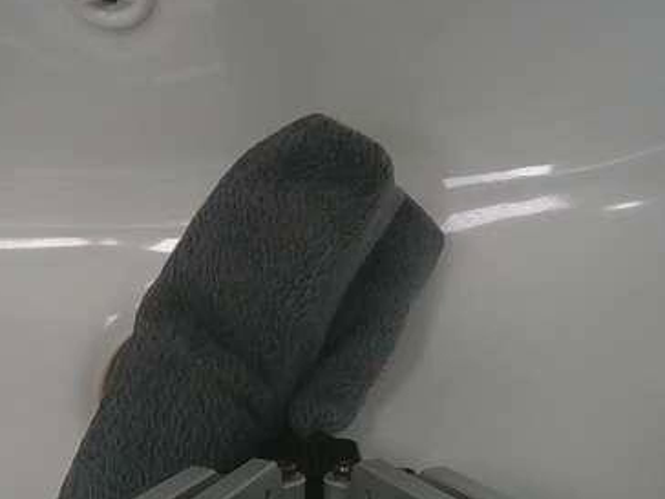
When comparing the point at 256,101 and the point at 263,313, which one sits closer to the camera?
the point at 263,313

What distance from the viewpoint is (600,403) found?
226 millimetres

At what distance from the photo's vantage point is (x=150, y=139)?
0.776 feet

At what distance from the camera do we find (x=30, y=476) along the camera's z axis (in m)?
0.241

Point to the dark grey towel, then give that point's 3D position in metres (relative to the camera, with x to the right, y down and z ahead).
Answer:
(262, 302), at (-0.019, 0.014, 0.188)

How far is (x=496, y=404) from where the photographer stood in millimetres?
228

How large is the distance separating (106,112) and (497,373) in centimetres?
15.3

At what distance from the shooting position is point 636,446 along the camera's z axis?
0.222 meters

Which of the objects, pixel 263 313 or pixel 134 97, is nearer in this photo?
pixel 263 313

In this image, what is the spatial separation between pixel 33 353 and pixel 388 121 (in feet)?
0.499

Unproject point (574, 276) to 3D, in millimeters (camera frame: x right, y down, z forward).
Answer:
(76, 9, 233)

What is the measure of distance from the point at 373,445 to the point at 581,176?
107mm

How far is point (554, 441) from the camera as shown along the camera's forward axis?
22.4 centimetres

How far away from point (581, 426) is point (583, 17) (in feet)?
0.397

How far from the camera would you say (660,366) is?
0.226 meters

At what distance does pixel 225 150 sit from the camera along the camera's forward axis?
23.8 centimetres

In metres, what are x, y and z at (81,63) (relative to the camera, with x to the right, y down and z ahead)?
(-0.079, -0.059, 0.219)
